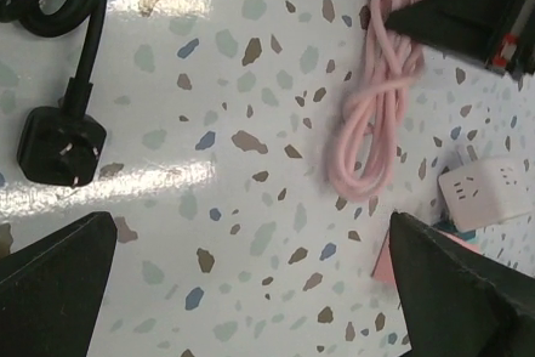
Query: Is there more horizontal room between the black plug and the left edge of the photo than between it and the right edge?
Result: no
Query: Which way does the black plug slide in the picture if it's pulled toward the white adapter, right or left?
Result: right
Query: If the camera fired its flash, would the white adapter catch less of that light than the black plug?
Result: yes
